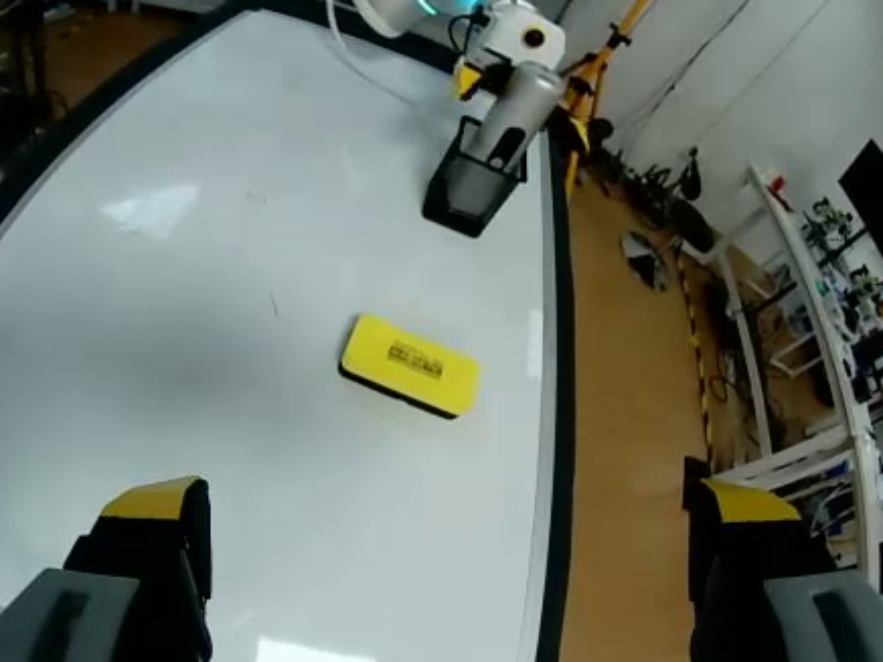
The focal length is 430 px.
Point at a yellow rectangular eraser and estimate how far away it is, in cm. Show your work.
Pixel: (387, 359)
Endpoints: (349, 342), (474, 395)
Size in pixels = sqrt((474 - 349)**2 + (395 - 342)**2) = 136 px
Actual size ~ 10.8 cm
Depth = focal length * actual size / size in pixels = 430 * 10.8 / 136 = 34.1 cm
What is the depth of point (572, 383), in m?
0.427
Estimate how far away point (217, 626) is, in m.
0.190
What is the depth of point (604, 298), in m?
1.812
